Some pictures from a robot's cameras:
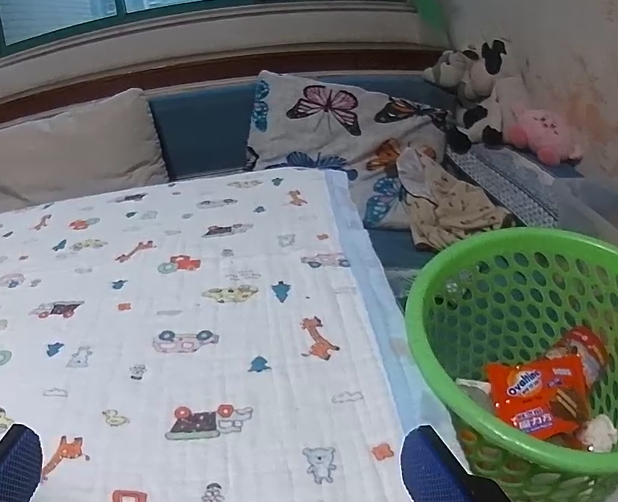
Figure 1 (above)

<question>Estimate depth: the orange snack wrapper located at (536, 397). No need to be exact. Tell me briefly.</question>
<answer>Around 0.3 meters.</answer>
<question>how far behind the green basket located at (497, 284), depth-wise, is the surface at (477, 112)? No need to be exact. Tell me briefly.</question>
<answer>Roughly 0.8 meters.</answer>
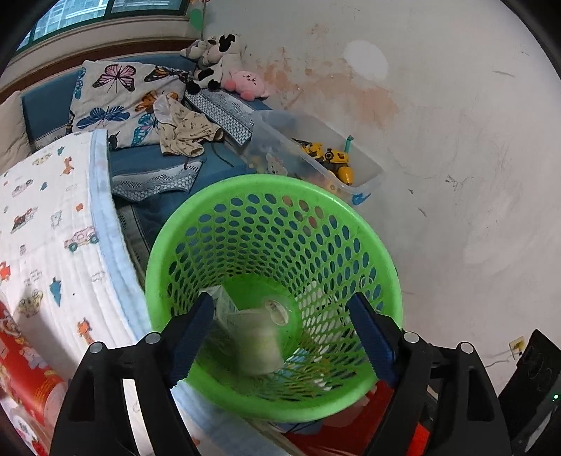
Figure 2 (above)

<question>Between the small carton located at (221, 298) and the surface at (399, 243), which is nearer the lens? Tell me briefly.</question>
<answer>Looks like the small carton located at (221, 298).</answer>
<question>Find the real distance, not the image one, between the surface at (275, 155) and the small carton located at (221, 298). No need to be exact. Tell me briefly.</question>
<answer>0.5 meters</answer>
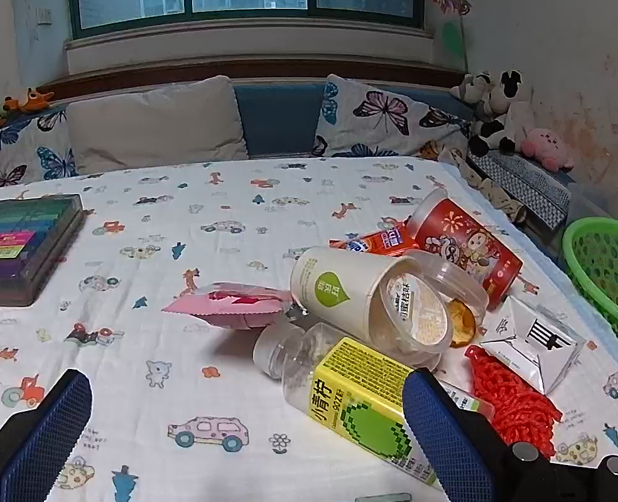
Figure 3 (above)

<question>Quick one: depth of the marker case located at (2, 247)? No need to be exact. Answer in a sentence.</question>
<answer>The camera is 0.3 meters from the marker case located at (2, 247).</answer>
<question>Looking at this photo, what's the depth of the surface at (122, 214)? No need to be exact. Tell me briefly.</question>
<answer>Maybe 0.5 meters.</answer>
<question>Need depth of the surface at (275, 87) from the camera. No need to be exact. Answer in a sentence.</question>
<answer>The surface at (275, 87) sits about 1.3 meters away.</answer>
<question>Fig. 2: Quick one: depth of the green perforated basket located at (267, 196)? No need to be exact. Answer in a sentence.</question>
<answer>It's 0.3 meters away.</answer>
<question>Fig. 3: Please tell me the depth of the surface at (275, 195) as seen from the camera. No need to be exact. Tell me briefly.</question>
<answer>Maybe 0.6 meters.</answer>
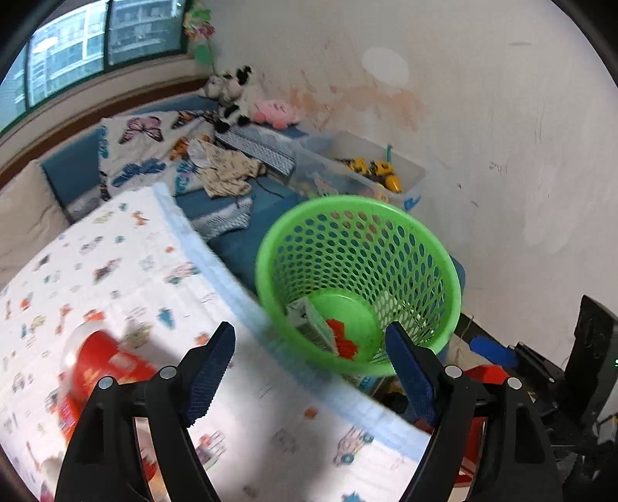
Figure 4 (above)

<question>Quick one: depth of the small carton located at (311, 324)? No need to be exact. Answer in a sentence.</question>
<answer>The camera is 0.4 meters from the small carton located at (311, 324).</answer>
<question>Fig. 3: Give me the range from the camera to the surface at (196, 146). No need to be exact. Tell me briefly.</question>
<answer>Approximately 1.2 meters.</answer>
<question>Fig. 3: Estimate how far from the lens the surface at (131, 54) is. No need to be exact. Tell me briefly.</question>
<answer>Roughly 1.7 meters from the viewpoint.</answer>
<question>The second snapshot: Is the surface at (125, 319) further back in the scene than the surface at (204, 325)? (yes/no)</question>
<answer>yes</answer>
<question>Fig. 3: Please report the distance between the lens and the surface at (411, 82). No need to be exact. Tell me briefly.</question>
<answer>Roughly 1.7 meters.</answer>
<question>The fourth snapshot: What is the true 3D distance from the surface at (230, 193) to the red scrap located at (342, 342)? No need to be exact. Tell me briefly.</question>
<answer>Best guess: 0.7 meters.</answer>
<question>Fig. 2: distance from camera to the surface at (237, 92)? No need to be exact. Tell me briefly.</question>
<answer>Roughly 0.8 meters from the viewpoint.</answer>
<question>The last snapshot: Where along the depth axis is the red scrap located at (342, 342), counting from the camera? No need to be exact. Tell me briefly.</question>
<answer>Roughly 0.4 meters.</answer>
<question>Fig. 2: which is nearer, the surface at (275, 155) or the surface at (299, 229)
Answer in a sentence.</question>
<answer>Pretty sure it's the surface at (299, 229).</answer>
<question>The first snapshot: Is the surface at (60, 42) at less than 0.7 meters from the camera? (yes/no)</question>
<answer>no</answer>
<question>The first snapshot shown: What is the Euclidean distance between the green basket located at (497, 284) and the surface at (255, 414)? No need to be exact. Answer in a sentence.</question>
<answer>I get 0.3 meters.</answer>
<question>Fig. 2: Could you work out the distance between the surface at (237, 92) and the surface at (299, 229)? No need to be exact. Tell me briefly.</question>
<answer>Estimated: 0.9 meters.</answer>
